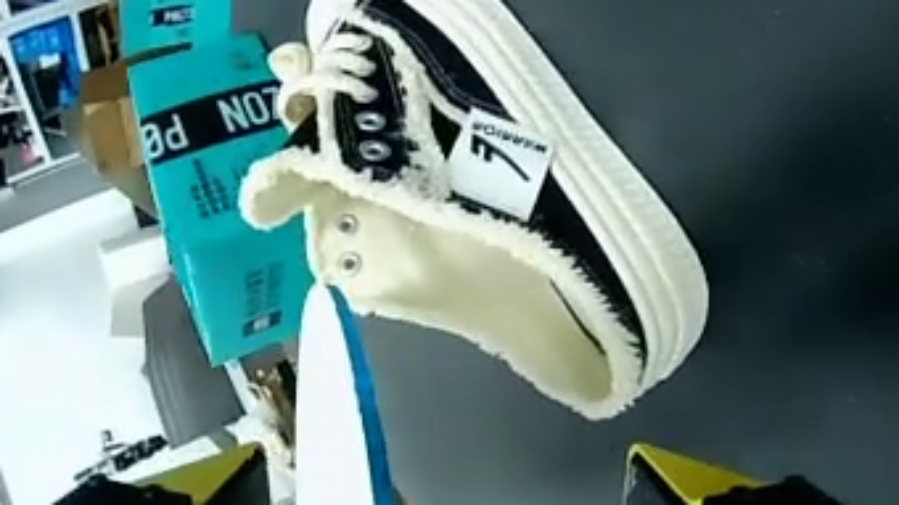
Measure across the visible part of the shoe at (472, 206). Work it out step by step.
Physical size: about 12.5 cm
Endpoints: (382, 315), (571, 90)
Size in pixels = sqrt((571 - 382)^2 + (315 - 90)^2) = 294 px
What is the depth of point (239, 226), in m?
0.432
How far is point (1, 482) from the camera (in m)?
2.371
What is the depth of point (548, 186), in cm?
19.2
